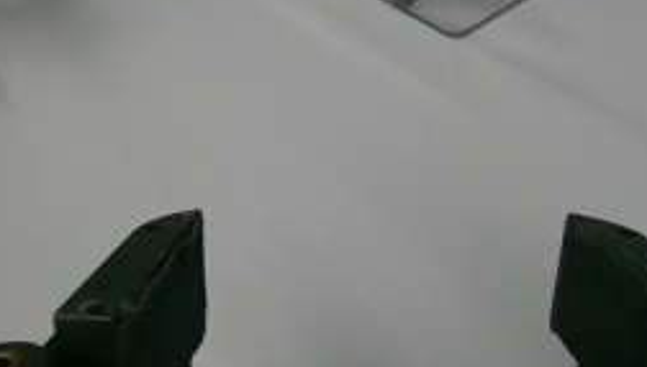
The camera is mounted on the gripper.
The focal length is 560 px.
Question: please estimate depth for the spot at pixel (512, 98)
a) 5.0in
b) 18.2in
c) 2.6in
d) 9.5in
Answer: d

Question: please estimate depth for the spot at pixel (121, 24)
a) 50.0in
b) 6.9in
c) 25.8in
d) 13.3in
Answer: d

Question: please estimate depth for the spot at pixel (599, 65)
a) 9.8in
b) 15.5in
Answer: a

Question: please estimate depth for the spot at pixel (193, 257)
a) 2.4in
b) 3.5in
c) 1.7in
Answer: b

Question: please estimate depth for the spot at pixel (183, 142)
a) 18.7in
b) 10.2in
Answer: b

Question: please estimate depth for the spot at pixel (368, 85)
a) 10.4in
b) 20.2in
Answer: a

